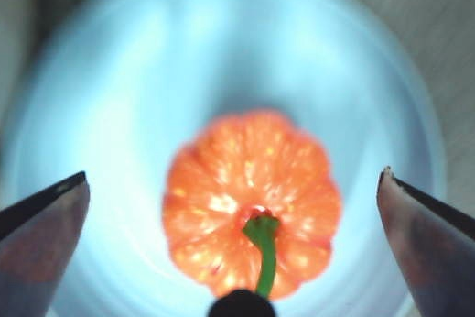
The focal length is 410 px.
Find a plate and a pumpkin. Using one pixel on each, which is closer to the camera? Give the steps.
Plate: pixel (119, 68), depth ≈ 21.5 cm
Pumpkin: pixel (251, 201), depth ≈ 15.7 cm
Depths: 15.7 < 21.5
Closer to the camera: pumpkin
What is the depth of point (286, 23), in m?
0.208
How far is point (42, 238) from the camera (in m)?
0.102
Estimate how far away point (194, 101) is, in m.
0.216
